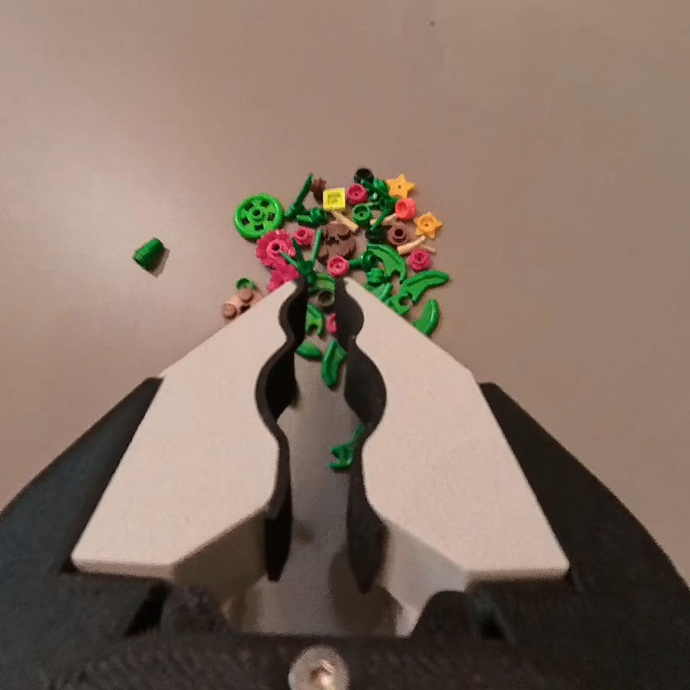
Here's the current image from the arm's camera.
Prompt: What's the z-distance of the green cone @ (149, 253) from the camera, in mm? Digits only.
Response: 184

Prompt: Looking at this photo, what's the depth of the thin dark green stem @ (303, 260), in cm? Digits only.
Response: 17.4

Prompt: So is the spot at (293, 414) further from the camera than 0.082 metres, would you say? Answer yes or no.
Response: Yes.

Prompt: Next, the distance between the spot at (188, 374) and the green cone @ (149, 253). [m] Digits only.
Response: 0.108

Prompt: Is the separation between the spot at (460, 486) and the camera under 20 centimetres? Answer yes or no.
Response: Yes.

